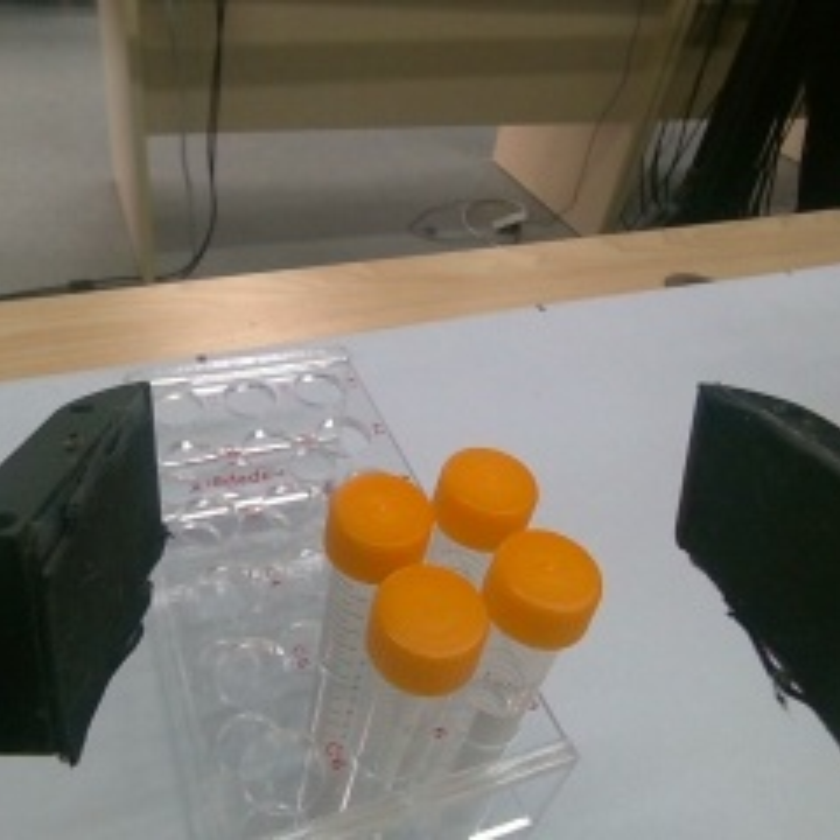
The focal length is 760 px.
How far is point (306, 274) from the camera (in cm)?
48.5
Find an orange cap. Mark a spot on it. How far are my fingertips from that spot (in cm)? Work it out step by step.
Where the fingertips would meet: at (409, 433), depth ≈ 11.2 cm
Orange cap: at (428, 617), depth ≈ 13.2 cm
Forward = object depth − fingertip depth = 13.2 − 11.2 = 2.0 cm
Right of the fingertips ≈ 0.5 cm
Down from the fingertips ≈ 3.2 cm
Distance = √(forward² + right² + down²) = √(2.0² + 0.5² + 3.2²) = 3.8 cm
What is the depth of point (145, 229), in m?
1.61
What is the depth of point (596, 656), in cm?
27.0
